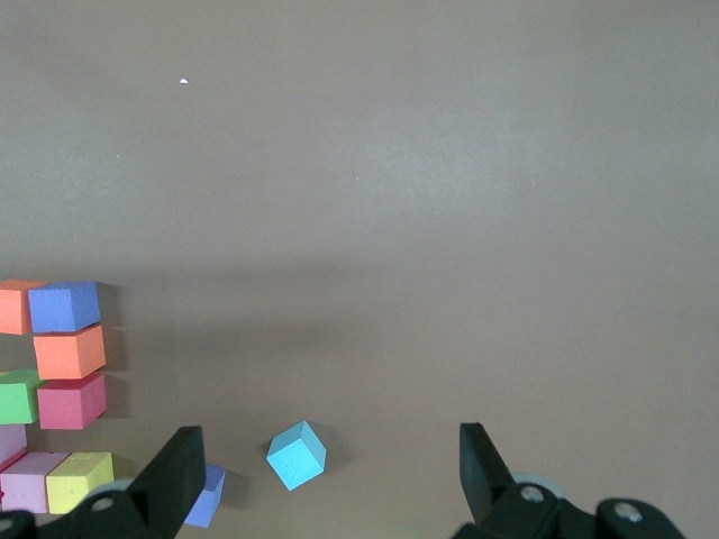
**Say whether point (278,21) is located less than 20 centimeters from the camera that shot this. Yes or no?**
no

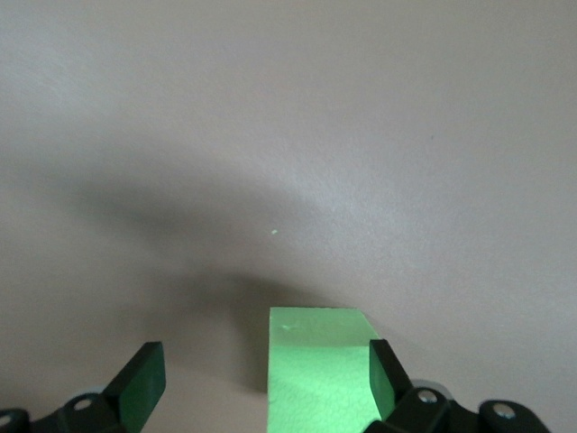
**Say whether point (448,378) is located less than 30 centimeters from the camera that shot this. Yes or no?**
yes

